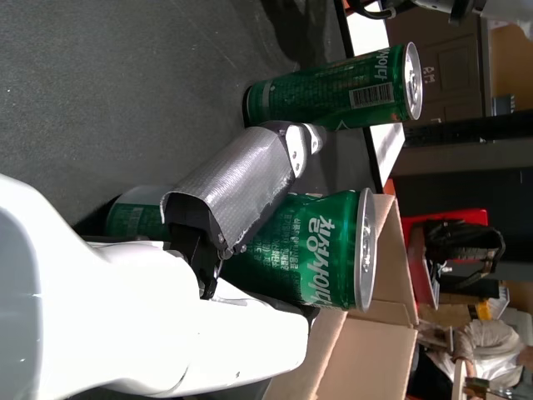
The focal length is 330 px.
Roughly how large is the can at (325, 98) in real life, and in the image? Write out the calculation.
True size ≈ 13.2 cm
Edges: (247, 114), (422, 79)
Size in pixels = √((422 − 247)² + (114 − 79)²) = 178 px
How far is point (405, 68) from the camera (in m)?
0.198
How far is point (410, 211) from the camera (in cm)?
316.6
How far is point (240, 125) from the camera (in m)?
0.266
